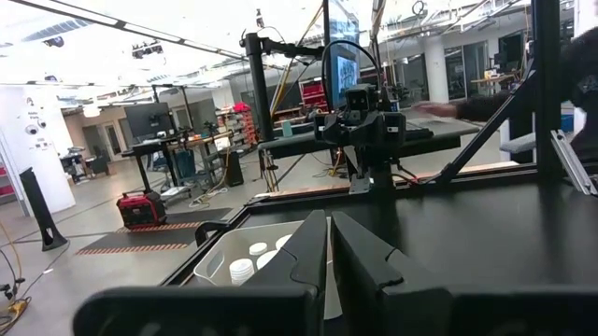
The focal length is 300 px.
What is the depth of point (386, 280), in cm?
5.9
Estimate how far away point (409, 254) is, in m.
0.401
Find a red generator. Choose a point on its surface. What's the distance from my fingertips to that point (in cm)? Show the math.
Where the fingertips would meet: pixel (329, 223), depth ≈ 11.0 cm
Red generator: pixel (142, 208), depth ≈ 295.6 cm
Ahead = object depth - fingertip depth = 295.6 - 11.0 = 284.6 cm
Right of the fingertips ≈ -157.3 cm
Down from the fingertips ≈ 35.3 cm
Distance = √(ahead² + right² + down²) = √(284.6² + (-157.3)² + 35.3²) = 327.1 cm
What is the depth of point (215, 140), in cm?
392.8
